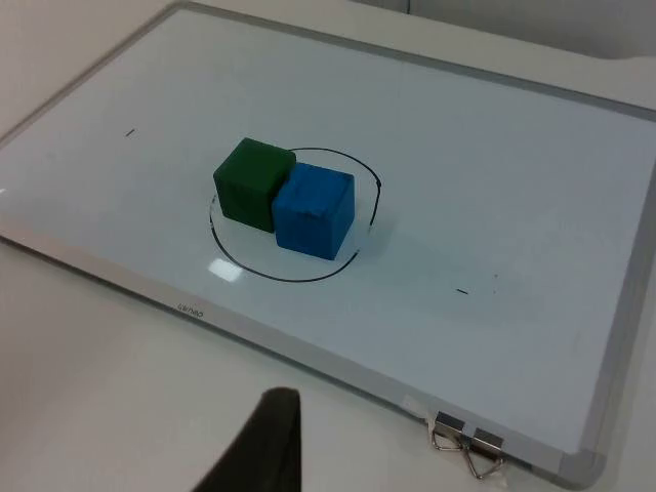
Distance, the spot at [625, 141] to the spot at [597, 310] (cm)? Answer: 19.5 cm
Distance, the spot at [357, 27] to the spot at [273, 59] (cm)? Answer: 11.3 cm
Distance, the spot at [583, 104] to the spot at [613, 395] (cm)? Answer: 30.8 cm
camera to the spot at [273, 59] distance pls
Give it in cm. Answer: 67.5 cm
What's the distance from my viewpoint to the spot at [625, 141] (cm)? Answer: 55.9 cm
